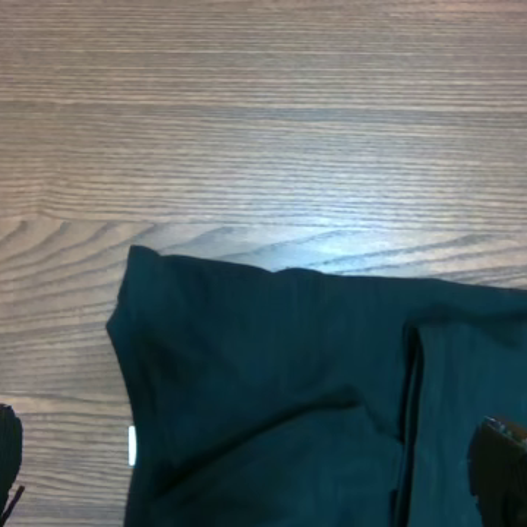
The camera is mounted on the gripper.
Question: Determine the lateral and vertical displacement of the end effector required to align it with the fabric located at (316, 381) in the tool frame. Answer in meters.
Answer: 0.046 m right and 0.139 m down

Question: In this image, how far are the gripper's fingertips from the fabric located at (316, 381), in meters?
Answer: 0.234 m

